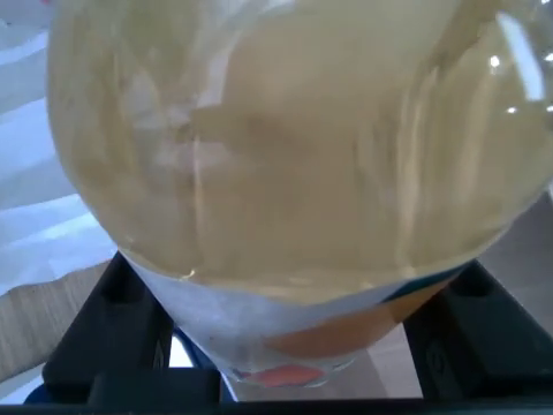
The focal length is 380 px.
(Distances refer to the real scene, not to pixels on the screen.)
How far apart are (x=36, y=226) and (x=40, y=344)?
0.072 m

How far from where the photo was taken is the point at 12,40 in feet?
0.807

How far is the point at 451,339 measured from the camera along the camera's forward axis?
0.257 ft

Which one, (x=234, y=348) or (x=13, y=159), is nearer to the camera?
(x=234, y=348)

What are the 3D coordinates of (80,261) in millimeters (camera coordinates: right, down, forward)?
(-94, 26, 173)

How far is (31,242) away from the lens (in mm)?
169

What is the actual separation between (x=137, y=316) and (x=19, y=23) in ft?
0.930

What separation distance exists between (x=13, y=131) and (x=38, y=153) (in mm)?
18

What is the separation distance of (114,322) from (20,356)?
16.6cm

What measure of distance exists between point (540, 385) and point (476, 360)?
0.033ft

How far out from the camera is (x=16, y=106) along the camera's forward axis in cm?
22.5

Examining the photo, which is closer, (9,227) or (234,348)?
(234,348)

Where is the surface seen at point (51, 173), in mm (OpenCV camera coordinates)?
(-140, -21, 222)

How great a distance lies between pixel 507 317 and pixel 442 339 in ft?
0.042

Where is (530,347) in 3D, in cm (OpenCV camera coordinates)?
(4.6, 2.5, 7.2)

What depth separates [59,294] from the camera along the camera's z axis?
8.59 inches

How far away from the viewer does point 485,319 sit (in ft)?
0.251

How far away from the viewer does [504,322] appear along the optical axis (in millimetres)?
76

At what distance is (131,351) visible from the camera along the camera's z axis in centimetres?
6.9

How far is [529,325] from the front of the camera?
7.6 centimetres
